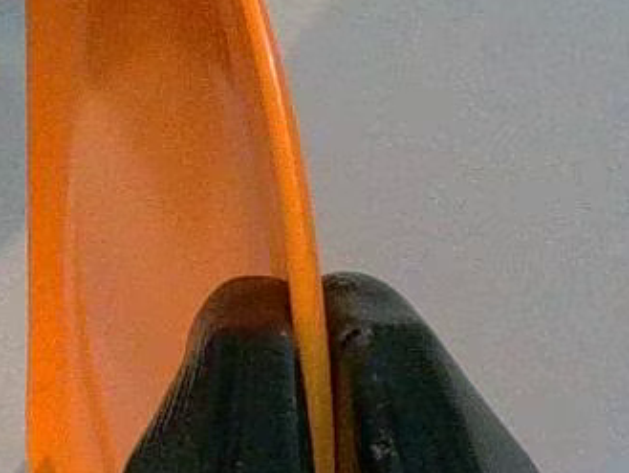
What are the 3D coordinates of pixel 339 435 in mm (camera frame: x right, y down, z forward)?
(2, 19, 72)

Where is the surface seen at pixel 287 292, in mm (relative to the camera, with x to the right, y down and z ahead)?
(-3, 6, 84)

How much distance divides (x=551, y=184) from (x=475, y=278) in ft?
0.104

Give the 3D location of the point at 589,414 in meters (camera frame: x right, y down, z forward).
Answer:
(0.059, 0.038, 0.173)

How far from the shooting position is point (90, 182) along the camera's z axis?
0.697 feet

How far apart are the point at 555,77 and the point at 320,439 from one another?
0.590 ft

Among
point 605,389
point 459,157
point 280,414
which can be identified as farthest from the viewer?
point 459,157

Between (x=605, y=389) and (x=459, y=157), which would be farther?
(x=459, y=157)

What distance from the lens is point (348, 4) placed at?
0.309m

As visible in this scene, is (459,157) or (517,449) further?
(459,157)

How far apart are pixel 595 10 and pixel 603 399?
0.118m

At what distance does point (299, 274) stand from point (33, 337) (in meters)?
0.192

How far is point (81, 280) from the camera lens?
0.226m

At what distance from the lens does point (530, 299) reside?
7.68 inches

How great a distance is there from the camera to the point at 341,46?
0.298 meters

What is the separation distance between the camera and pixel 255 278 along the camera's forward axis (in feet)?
0.289

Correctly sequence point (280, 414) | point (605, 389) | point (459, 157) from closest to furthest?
point (280, 414), point (605, 389), point (459, 157)

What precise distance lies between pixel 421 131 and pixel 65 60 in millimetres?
111

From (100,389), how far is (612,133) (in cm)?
15.5

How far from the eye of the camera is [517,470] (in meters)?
0.067

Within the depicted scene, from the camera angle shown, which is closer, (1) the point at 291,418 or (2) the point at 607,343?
(1) the point at 291,418

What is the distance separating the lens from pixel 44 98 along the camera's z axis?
0.222 m

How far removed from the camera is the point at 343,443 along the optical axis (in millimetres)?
71
